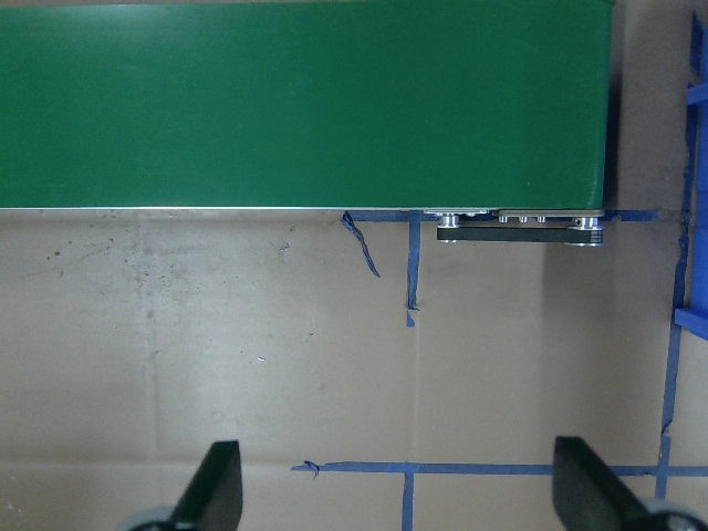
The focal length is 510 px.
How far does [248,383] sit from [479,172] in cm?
28.4

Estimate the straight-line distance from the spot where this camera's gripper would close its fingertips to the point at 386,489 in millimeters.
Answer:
371

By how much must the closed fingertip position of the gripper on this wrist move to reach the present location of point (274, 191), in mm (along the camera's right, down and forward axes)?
(-74, -114, 231)

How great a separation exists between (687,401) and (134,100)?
543 mm

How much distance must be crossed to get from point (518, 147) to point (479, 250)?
0.360 ft

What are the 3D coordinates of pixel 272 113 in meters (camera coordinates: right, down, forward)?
(-0.063, -0.114, 0.386)

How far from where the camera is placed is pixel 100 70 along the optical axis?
38.6cm

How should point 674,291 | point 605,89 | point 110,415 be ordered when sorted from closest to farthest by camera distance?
point 605,89 < point 674,291 < point 110,415

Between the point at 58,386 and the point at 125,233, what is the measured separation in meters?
0.165

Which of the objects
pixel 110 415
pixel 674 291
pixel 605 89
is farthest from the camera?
pixel 110 415

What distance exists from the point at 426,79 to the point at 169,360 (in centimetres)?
33.9

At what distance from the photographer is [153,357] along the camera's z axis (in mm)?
487

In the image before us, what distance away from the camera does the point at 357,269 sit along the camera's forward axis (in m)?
0.469

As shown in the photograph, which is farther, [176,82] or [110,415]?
[110,415]

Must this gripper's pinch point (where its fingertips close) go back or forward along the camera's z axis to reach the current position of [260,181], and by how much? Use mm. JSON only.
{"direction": "forward", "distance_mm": 231}

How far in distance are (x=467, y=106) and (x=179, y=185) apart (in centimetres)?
22.4

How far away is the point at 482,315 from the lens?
470 millimetres

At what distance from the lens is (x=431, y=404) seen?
1.583 feet

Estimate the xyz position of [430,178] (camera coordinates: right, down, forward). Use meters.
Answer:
(0.056, -0.065, 0.387)

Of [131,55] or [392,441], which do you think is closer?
[131,55]

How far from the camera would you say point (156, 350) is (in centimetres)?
48.5

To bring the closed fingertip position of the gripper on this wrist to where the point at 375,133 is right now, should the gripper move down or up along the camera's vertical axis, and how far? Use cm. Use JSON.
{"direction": "up", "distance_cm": 15.7}

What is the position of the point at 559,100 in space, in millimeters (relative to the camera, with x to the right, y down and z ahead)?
(149, -122, 378)

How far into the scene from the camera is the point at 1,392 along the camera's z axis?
0.496m

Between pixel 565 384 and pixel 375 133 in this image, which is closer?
pixel 375 133

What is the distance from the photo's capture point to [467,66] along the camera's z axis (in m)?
0.377

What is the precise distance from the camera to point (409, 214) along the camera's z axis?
46.1cm
